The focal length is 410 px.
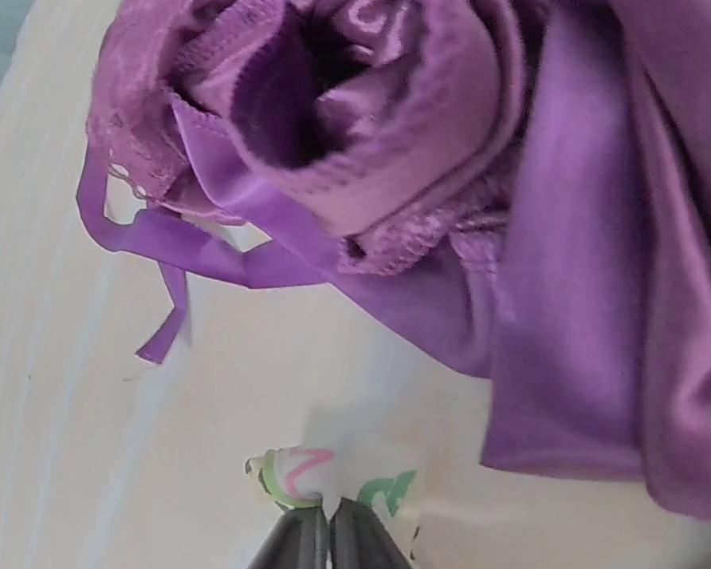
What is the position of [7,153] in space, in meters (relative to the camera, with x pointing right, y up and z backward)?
(-0.449, 0.175, -0.416)

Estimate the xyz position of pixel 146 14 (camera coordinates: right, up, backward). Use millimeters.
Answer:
(-48, 64, -80)

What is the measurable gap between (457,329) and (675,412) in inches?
1.84

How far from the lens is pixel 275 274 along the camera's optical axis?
0.12m

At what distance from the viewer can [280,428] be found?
0.375 ft

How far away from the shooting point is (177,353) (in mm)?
146

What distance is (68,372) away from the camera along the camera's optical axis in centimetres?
20.7

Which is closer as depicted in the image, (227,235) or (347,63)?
(347,63)

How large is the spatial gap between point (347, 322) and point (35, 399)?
0.27 m

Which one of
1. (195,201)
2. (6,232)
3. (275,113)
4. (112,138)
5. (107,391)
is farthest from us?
(6,232)

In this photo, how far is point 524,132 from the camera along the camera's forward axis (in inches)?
2.25

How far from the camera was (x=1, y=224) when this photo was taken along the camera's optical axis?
369mm

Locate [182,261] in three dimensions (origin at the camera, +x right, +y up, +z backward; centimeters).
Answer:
(-6.0, 0.8, -13.6)

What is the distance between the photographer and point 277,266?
4.88 inches

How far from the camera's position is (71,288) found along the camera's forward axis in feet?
0.71

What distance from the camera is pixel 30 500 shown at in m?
0.24

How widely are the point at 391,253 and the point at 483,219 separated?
17 mm

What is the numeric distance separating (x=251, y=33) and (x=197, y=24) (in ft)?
0.04

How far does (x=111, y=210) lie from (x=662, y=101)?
0.22 meters

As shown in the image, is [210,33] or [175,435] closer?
[210,33]

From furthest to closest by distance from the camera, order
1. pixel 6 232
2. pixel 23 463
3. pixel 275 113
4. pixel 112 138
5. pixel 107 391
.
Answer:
pixel 6 232
pixel 23 463
pixel 107 391
pixel 112 138
pixel 275 113

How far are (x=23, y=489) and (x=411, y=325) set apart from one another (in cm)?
35.8
